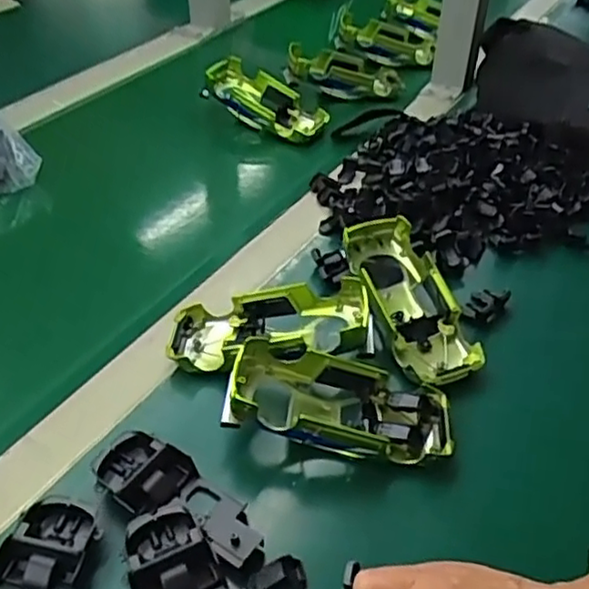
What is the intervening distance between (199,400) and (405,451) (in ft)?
0.455

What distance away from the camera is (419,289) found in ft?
1.598

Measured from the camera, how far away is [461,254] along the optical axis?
518 mm

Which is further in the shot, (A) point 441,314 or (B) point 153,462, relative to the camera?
(A) point 441,314

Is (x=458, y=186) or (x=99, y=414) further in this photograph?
(x=458, y=186)

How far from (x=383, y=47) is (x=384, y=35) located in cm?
1.7

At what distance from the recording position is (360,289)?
0.439 metres

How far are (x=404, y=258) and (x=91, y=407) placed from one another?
244 millimetres

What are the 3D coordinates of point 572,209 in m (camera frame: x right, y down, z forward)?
(0.239, -0.072, 0.576)

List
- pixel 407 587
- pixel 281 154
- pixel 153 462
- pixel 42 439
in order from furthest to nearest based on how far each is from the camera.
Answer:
pixel 281 154 → pixel 42 439 → pixel 153 462 → pixel 407 587

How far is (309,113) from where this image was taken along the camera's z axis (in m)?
0.730

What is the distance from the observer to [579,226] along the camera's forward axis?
0.557 m

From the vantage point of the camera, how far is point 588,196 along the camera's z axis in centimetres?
58.0

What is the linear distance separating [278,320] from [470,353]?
13.2 centimetres

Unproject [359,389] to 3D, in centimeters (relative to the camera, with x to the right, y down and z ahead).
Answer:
(4.0, 5.9, 41.4)

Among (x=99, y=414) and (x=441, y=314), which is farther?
(x=441, y=314)

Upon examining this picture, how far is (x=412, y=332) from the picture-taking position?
0.454 metres

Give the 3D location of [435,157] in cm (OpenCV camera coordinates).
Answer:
(11.8, -11.4, 56.3)

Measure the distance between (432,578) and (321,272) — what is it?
27.4 cm

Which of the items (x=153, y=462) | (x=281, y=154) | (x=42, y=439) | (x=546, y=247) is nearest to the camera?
(x=153, y=462)

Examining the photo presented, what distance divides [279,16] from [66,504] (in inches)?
41.36

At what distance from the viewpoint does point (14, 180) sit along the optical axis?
0.615 m

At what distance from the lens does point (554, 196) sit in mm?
583
